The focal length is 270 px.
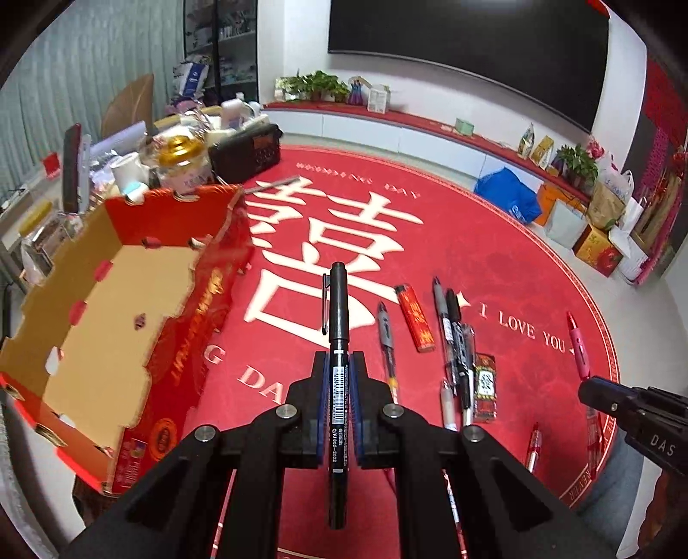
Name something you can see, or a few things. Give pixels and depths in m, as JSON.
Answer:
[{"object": "red lighter", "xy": [415, 317], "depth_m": 0.254}, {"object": "black pen", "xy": [337, 344], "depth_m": 0.123}, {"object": "open red cardboard box", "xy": [128, 308], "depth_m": 0.245}, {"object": "black radio", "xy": [247, 152], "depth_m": 0.405}, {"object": "red pen", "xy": [534, 447], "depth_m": 0.168}, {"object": "round red mat", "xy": [494, 275], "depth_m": 0.317}]

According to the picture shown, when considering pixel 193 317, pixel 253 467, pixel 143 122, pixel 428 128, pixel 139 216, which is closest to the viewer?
pixel 253 467

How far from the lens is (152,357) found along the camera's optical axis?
0.130m

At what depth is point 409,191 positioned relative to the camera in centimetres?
44.3

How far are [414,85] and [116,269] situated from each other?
77.33 inches

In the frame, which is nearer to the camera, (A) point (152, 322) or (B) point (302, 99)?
(A) point (152, 322)

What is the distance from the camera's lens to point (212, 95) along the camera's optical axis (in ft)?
5.431

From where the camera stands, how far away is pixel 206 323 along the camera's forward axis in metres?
0.207

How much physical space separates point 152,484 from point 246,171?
486 mm

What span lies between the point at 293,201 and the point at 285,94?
186.8 cm

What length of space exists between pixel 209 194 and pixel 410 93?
186.1 cm

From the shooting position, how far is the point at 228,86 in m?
1.598

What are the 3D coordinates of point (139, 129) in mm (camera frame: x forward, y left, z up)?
(367, 429, 354)

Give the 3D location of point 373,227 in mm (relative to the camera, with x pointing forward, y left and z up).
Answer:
(362, -51, 93)

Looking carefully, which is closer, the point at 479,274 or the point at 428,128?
the point at 479,274

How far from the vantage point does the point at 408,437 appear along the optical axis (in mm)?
66

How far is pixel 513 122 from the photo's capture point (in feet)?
3.965

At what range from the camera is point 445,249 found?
13.46 inches
